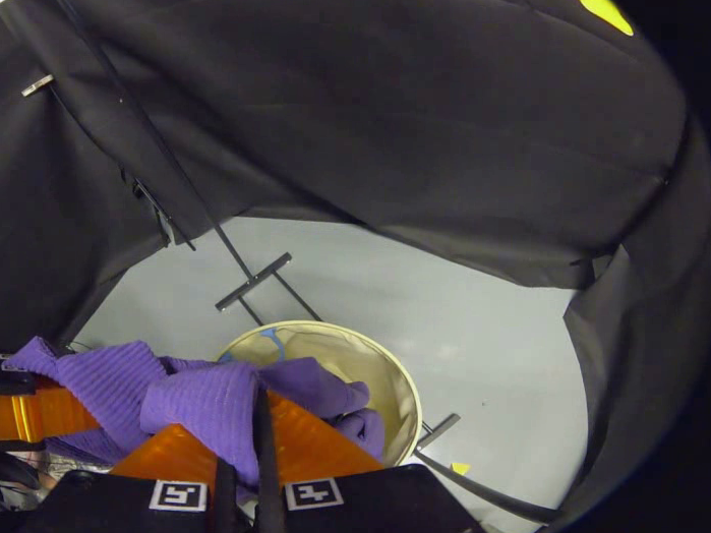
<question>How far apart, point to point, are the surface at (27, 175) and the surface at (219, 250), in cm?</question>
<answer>75 centimetres</answer>
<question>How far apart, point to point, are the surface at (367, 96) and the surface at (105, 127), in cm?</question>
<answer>80 centimetres</answer>
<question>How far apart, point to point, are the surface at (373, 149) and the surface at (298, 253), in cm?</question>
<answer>47 centimetres</answer>
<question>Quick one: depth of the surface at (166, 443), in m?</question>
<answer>0.08 metres</answer>
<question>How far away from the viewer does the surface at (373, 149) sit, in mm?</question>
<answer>706 millimetres</answer>
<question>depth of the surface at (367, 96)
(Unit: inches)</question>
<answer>23 inches</answer>
